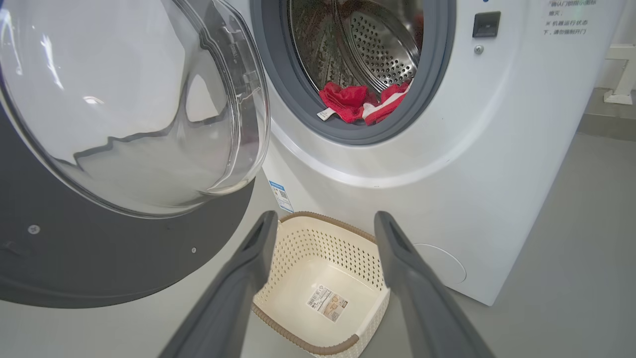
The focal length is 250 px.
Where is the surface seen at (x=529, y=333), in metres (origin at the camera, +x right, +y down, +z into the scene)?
(0.346, 0.252, 0.379)

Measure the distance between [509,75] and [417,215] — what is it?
23.5 centimetres

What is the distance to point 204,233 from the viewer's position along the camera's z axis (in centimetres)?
33.8

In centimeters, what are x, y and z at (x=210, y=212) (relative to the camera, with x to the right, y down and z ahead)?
(-15.2, 4.8, 35.1)

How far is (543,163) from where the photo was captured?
0.240m

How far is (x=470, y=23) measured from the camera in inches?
8.98

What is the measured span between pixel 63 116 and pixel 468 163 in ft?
1.296

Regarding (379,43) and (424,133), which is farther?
(379,43)

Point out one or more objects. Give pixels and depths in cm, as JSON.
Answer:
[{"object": "basket", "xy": [318, 244], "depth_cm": 57.0}]

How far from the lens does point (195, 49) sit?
25.5 centimetres

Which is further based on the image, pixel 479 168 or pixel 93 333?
pixel 93 333

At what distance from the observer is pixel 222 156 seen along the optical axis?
0.307 meters

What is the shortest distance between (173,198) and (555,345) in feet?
1.939

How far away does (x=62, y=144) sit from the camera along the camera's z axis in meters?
0.185

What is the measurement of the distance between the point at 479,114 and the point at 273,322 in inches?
15.65

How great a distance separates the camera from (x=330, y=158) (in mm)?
480

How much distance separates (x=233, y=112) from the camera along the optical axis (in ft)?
1.047

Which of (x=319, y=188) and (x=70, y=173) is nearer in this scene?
(x=70, y=173)
